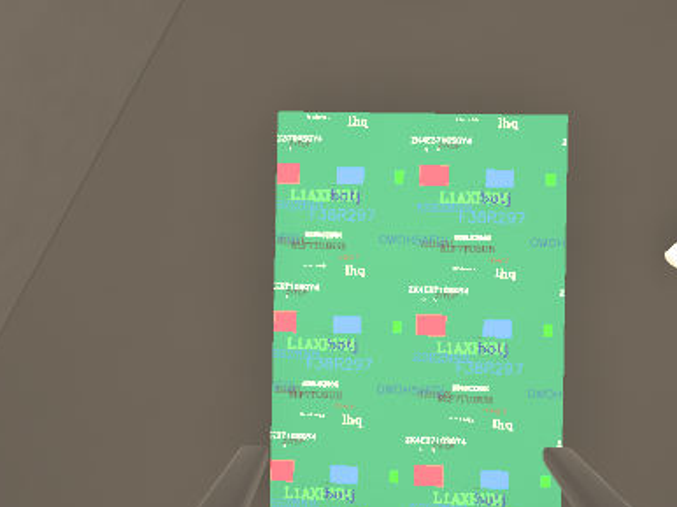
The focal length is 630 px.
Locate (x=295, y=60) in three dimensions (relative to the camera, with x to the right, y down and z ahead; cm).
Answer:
(-1.9, -8.6, 27.8)

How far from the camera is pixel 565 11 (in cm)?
26.9

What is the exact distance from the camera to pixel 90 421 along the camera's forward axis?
11.41 inches

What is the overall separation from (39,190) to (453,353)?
0.889 m

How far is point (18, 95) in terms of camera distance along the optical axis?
807mm

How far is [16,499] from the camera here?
0.963ft

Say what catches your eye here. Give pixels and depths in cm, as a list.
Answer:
- book (418, 325): 25.9 cm

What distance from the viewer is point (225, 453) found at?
0.287 m

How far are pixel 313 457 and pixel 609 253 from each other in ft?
0.501

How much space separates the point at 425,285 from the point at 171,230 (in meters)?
0.115

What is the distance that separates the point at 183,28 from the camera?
0.919ft

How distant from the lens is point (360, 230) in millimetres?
259

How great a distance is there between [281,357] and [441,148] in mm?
107

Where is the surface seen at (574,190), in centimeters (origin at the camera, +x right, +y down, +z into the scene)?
(10.3, -2.8, 27.2)

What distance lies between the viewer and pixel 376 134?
25.7cm
